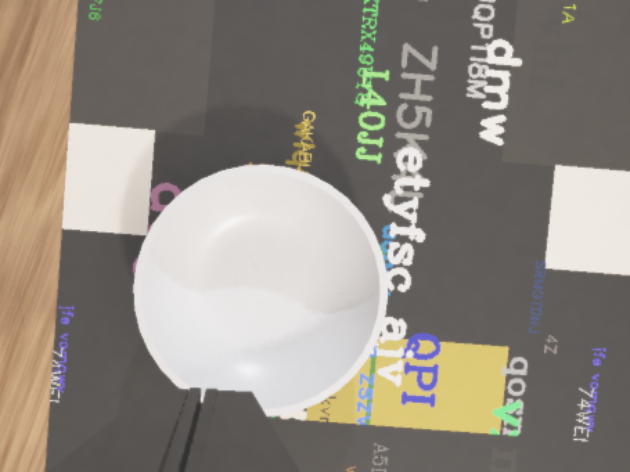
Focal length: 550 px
What two moves in the plane at right angles to the fingers would put the TCP in line with the point at (270, 190)?
Answer:
right 0.6 inches; up 1.5 inches
What two moves in the plane at right angles to the fingers would put the TCP in line with the point at (495, 68)?
Answer:
right 4.5 inches; up 3.6 inches
Please find the distance between the bowl at (261, 287) and the gripper's fingertips.
Answer:
approximately 5.1 inches
If the end effector travels 8 inches straight along where it's pointed, does it stop short of the point at (495, 68)? (yes/no)
Answer:
no
